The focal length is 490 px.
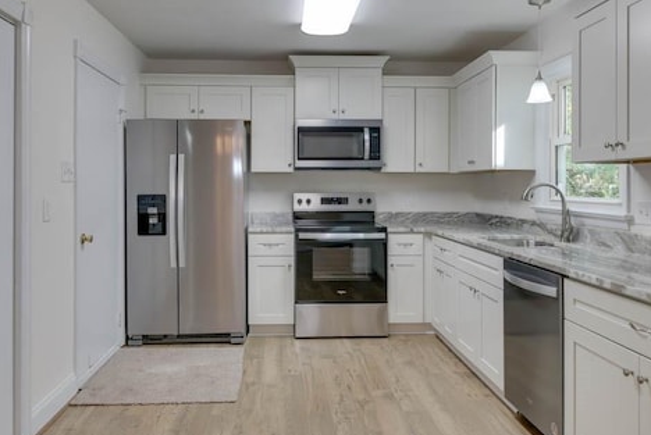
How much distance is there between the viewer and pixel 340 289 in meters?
3.97

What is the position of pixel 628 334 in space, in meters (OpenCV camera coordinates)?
(1.06, 0.41, 1.81)

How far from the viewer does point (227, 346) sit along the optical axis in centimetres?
377

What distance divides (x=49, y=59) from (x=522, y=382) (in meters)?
2.93

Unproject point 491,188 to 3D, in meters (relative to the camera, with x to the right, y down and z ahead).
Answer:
(1.43, -0.26, 4.31)

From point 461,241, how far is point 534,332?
101 cm

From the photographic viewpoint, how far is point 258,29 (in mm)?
3456

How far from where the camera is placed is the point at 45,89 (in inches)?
93.5

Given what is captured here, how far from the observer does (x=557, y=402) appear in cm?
229

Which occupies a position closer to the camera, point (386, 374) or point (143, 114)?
point (386, 374)

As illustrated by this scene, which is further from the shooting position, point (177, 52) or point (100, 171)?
point (177, 52)

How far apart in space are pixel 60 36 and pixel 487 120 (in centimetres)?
289

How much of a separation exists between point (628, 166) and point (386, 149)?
6.46 feet

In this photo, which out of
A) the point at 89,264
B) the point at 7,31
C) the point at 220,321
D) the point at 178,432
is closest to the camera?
the point at 7,31

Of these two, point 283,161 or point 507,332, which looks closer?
point 507,332

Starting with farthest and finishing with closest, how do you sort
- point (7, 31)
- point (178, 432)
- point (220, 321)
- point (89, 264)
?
point (220, 321), point (89, 264), point (178, 432), point (7, 31)

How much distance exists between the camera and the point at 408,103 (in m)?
4.29

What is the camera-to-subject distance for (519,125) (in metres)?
3.58

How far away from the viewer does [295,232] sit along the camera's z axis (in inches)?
154

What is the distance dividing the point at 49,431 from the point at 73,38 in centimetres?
212

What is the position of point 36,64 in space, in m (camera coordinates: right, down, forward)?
(-1.43, -0.75, 2.29)

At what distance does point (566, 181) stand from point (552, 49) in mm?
901

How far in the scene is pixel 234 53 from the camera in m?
4.11
